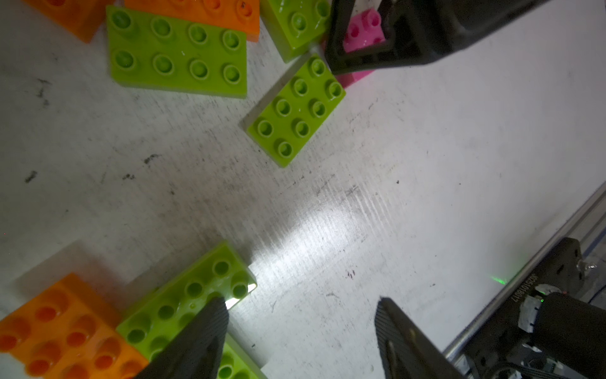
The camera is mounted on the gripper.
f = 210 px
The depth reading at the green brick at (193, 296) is 4.3 in.
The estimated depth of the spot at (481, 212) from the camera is 8.1 in.
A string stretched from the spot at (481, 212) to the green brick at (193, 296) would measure 10.0 in.
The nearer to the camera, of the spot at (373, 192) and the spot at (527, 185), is the spot at (373, 192).
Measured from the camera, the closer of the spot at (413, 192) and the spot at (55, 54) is the spot at (55, 54).
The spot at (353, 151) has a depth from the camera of 6.1 in.
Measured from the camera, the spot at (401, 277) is 7.2 in away.
